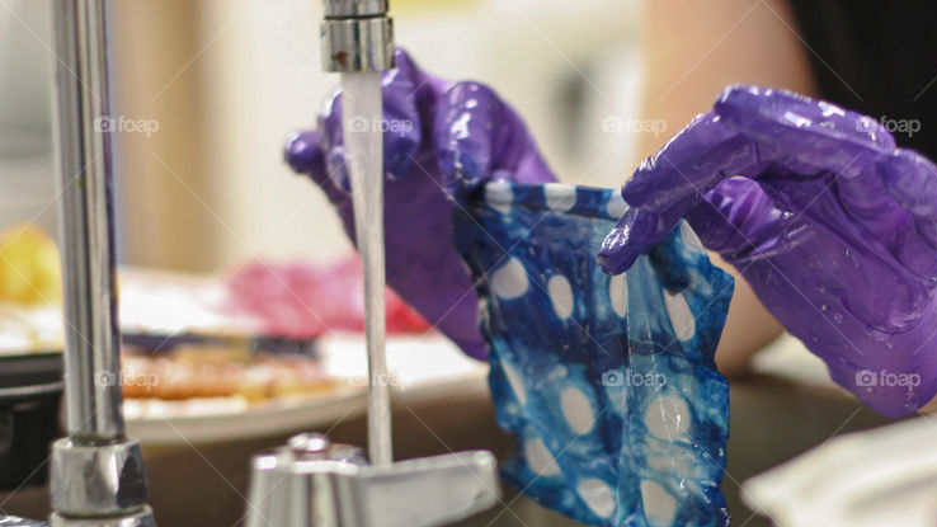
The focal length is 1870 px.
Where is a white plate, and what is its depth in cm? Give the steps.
Pixel: (318, 410)
Endpoints: (130, 433), (485, 365)
Size in pixels = √((485 - 130)² + (433 - 365)²) = 361 px
Real size ≈ 21.7 cm
Depth = focal length × real size / size in pixels = 1870 × 21.7 / 361 = 112.4 cm
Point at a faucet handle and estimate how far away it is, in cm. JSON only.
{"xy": [345, 522], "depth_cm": 65.1}
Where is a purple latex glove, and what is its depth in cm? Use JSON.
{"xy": [817, 234], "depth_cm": 80.6}
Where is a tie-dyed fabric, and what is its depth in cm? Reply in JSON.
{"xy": [603, 368], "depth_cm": 83.7}
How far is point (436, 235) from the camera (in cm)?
99.0
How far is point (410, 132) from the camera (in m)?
0.946
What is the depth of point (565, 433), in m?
0.869
